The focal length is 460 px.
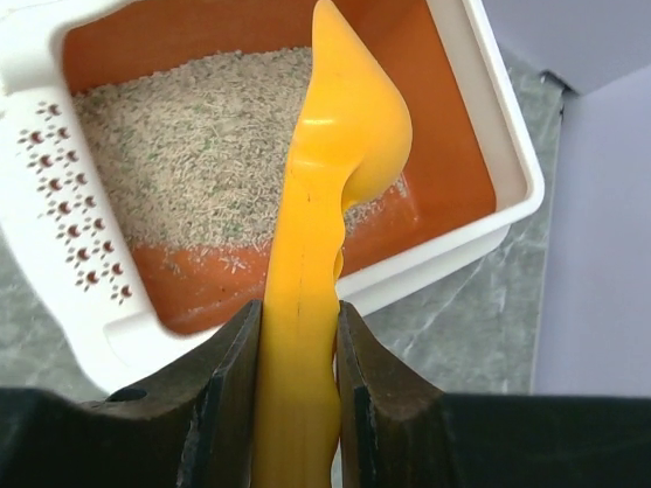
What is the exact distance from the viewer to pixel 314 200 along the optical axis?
0.15m

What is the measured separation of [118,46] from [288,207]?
268 millimetres

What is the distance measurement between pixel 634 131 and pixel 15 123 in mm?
635

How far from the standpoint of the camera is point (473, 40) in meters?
0.38

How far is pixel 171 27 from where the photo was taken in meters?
0.34

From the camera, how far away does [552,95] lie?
2.058 ft

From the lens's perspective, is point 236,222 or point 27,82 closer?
point 27,82

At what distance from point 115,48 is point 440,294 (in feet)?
1.30

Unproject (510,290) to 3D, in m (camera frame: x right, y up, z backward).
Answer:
(0.225, -0.057, -0.562)

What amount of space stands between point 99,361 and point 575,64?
2.092 ft

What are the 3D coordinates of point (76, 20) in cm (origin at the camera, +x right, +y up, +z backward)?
(-15.6, 14.1, -28.5)

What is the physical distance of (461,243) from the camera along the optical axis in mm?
331

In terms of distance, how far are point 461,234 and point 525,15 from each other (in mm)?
362

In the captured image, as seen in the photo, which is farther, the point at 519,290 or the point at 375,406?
the point at 519,290

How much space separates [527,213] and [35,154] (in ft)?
1.14

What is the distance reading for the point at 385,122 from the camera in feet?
0.55

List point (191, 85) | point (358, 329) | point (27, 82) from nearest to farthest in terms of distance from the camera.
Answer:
point (358, 329), point (27, 82), point (191, 85)

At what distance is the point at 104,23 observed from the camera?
300mm

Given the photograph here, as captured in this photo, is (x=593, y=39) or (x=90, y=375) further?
(x=593, y=39)

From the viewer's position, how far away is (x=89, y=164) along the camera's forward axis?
30.6cm

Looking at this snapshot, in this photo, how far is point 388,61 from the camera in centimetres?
47.3

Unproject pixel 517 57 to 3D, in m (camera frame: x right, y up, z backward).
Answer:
(0.251, 0.244, -0.607)

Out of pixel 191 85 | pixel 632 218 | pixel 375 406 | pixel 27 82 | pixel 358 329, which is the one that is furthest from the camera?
pixel 632 218
